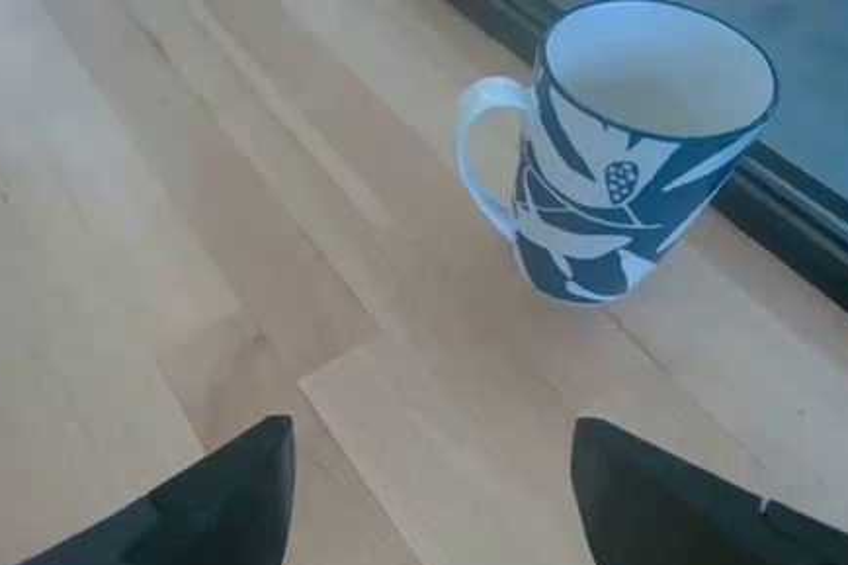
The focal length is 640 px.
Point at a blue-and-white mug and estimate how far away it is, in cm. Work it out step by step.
Location: (645, 104)
Edges: (548, 35), (690, 224)
Apparent size = √((690 − 548)² + (224 − 35)²) = 236 px
Physical size ≈ 9.2 cm
Depth = focal length × physical size / apparent size = 640 × 9.2 / 236 = 24.9 cm
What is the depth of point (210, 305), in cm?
30.0
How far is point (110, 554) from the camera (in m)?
0.062
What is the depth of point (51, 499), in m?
0.247
